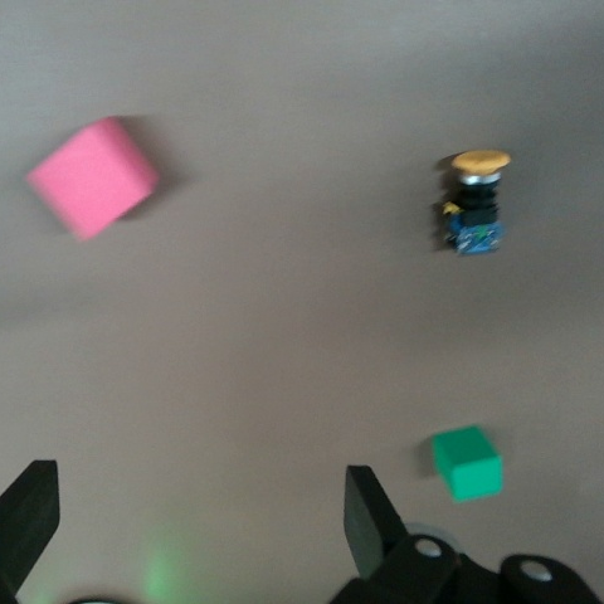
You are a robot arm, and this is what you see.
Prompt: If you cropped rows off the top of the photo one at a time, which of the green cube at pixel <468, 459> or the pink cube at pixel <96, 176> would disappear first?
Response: the pink cube

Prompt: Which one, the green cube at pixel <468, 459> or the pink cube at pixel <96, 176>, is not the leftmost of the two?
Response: the green cube

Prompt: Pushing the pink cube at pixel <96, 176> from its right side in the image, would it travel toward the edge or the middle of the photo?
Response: the edge

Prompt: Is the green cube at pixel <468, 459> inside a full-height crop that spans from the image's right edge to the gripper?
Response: yes

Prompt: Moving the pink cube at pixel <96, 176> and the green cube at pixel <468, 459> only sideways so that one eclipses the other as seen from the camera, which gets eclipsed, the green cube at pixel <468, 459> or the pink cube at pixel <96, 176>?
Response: the green cube

